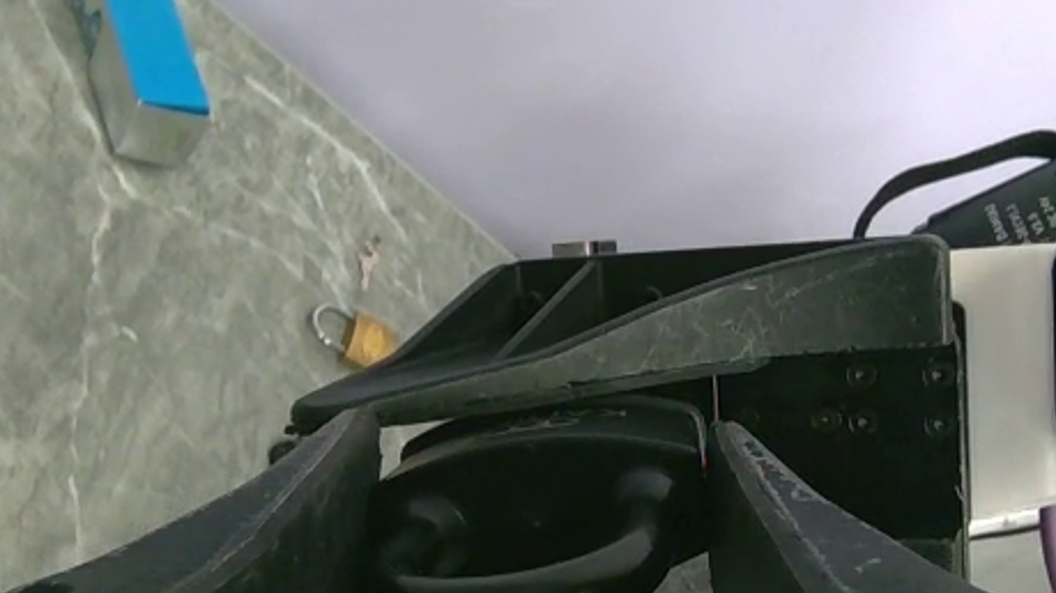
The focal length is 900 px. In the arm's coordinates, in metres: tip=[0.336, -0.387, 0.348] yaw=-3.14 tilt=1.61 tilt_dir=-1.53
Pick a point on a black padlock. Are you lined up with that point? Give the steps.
Black padlock: pixel (528, 522)
Where the gripper would land, going straight down: (550, 439)
Gap right in the picture ≈ -0.004 m
Gap up in the picture ≈ -0.018 m
Picture right, in the arm's axes = (cos(yaw), sin(yaw)) = (cos(-3.14), sin(-3.14)) = (-1.000, -0.002)
Picture up, in the arm's axes = (-sin(yaw), cos(yaw)) = (0.002, -1.000)
Move = gap right * picture right + gap up * picture up = -0.004 * (-1.000, -0.002) + (-0.018) * (0.002, -1.000) = (0.004, 0.018) m
New position = tip + move = (0.336, -0.387) + (0.004, 0.018) = (0.340, -0.369) m
Distance to move = sqrt(0.004^2 + 0.018^2) = 0.018 m
Lined up (within 0.02 m)? 0.018 < 0.02, so yes
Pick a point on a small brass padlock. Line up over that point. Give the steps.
Small brass padlock: pixel (350, 329)
Where the gripper would land, going straight down: (550, 439)
Gap right in the picture ≈ 0.100 m (as if seen from straight overhead; perspective puts the point's pixel left of the landing spot)
Gap up in the picture ≈ 0.298 m
Picture right, in the arm's axes = (cos(yaw), sin(yaw)) = (cos(-3.14), sin(-3.14)) = (-1.000, -0.002)
Picture up, in the arm's axes = (-sin(yaw), cos(yaw)) = (0.002, -1.000)
Move = gap right * picture right + gap up * picture up = 0.100 * (-1.000, -0.002) + 0.298 * (0.002, -1.000) = (-0.099, -0.298) m
New position = tip + move = (0.336, -0.387) + (-0.099, -0.298) = (0.237, -0.685) m
Distance to move = sqrt((-0.099)^2 + (-0.298)^2) = 0.314 m
Lined up before moving (within 0.02 m)? 0.314 >= 0.02, so no
